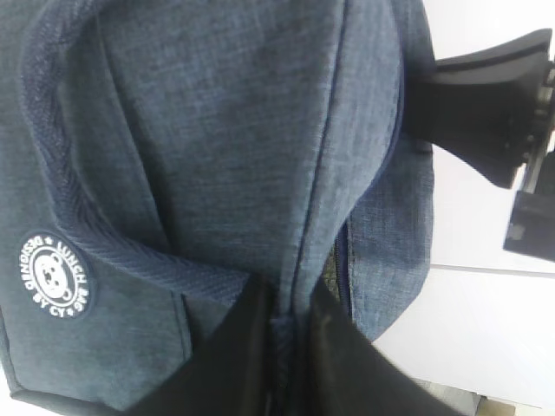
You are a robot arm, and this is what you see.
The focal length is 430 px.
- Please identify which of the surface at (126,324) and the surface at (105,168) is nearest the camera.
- the surface at (105,168)
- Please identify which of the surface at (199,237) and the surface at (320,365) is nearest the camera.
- the surface at (320,365)
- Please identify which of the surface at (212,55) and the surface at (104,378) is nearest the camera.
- the surface at (212,55)
